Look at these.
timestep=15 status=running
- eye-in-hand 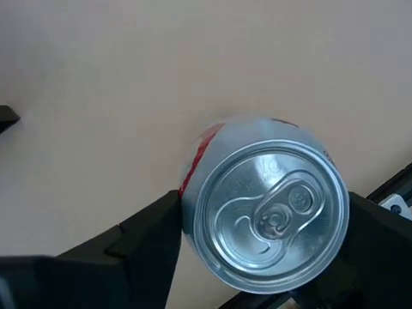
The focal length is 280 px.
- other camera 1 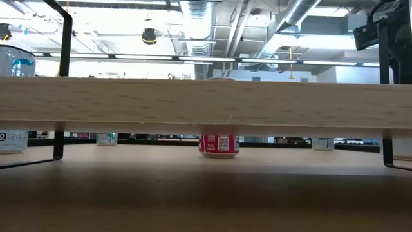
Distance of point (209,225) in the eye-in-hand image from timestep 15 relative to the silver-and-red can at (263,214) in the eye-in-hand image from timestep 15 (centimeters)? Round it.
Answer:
2 cm
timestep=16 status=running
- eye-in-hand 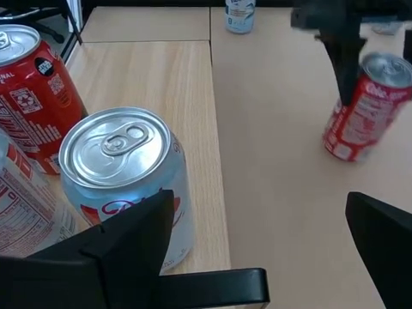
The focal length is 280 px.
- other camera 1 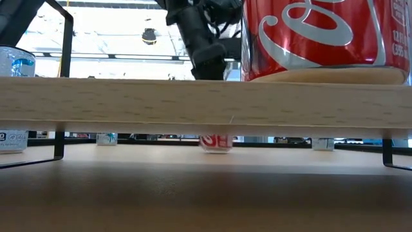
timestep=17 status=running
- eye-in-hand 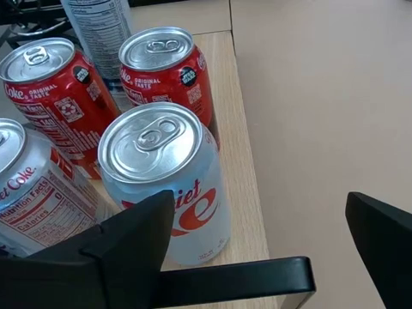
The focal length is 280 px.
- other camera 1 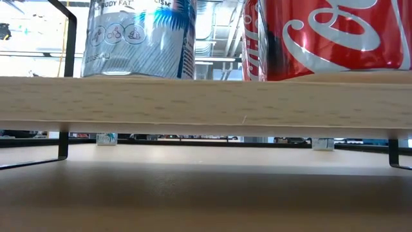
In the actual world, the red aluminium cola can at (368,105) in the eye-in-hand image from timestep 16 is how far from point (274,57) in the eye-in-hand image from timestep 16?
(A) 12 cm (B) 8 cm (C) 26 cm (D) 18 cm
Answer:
C
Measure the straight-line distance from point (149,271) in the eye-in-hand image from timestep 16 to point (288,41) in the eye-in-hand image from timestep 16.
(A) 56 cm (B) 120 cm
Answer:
A
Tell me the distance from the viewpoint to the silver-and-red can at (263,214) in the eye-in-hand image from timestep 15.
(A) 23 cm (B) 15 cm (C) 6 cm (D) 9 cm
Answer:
D
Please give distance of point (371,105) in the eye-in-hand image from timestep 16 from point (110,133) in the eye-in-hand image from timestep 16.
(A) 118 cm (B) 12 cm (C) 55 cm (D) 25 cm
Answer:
D
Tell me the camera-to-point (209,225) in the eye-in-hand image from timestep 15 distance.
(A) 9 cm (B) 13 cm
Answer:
A
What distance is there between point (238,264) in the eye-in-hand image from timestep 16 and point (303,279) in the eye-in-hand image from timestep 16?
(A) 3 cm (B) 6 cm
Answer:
B
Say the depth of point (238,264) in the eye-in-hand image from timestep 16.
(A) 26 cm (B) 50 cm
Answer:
A
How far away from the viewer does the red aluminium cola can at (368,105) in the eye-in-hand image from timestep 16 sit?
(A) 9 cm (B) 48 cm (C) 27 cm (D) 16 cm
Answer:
C
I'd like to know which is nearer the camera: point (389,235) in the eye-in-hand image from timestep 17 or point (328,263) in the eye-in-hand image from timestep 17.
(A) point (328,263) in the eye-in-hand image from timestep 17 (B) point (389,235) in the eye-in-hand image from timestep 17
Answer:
B
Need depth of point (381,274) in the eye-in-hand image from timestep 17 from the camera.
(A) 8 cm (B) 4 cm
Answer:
A
